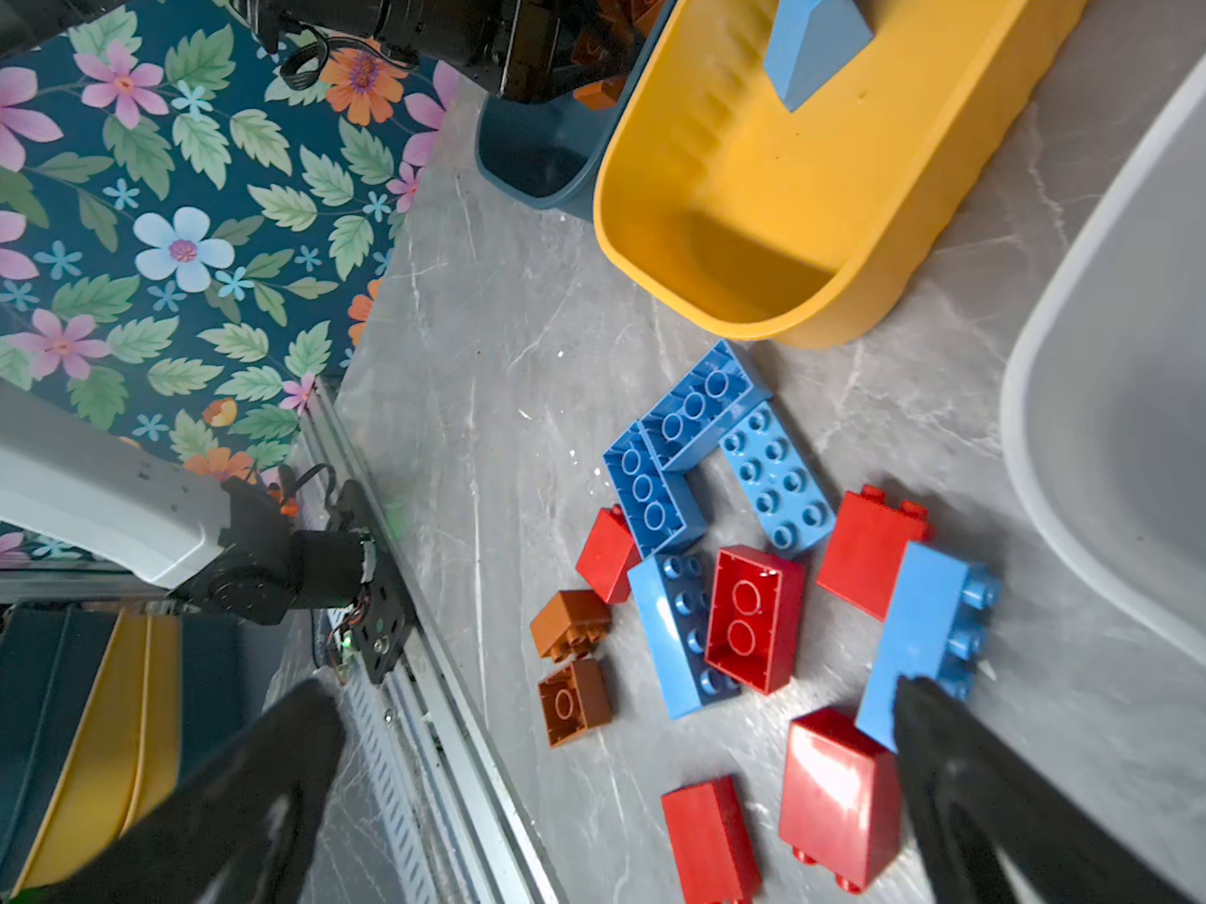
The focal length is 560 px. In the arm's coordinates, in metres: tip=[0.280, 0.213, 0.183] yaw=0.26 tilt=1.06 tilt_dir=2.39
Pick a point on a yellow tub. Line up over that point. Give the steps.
Yellow tub: pixel (771, 214)
Where the gripper would land: (913, 665)
Error right in the picture ≈ -0.030 m
Error up in the picture ≈ 0.199 m
Picture right, in the arm's axes = (cos(yaw), sin(yaw)) = (cos(0.26), sin(0.26)) = (0.966, 0.257)
Picture up, in the arm's axes = (-sin(yaw), cos(yaw)) = (-0.257, 0.966)
Move = error right · picture right + error up · picture up = -0.030 · (0.966, 0.257) + 0.199 · (-0.257, 0.966) = (-0.080, 0.185) m
Target = tip + move = (0.280, 0.213) + (-0.080, 0.185) = (0.200, 0.398) m
Distance to move = √((-0.080)² + 0.185²) = 0.202 m
Lined up before the move (within 0.02 m)? 0.202 ≥ 0.02, so no
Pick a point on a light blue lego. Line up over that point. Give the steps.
Light blue lego: pixel (665, 581)
Where the gripper would land: (913, 665)
Error right in the picture ≈ -0.093 m
Error up in the picture ≈ 0.030 m
Picture right, in the arm's axes = (cos(yaw), sin(yaw)) = (cos(0.26), sin(0.26)) = (0.966, 0.257)
Picture up, in the arm's axes = (-sin(yaw), cos(yaw)) = (-0.257, 0.966)
Move = error right · picture right + error up · picture up = -0.093 · (0.966, 0.257) + 0.030 · (-0.257, 0.966) = (-0.098, 0.005) m
Target = tip + move = (0.280, 0.213) + (-0.098, 0.005) = (0.182, 0.218) m
Distance to move = √((-0.098)² + 0.005²) = 0.098 m
Lined up before the move (within 0.02 m)? 0.098 ≥ 0.02, so no
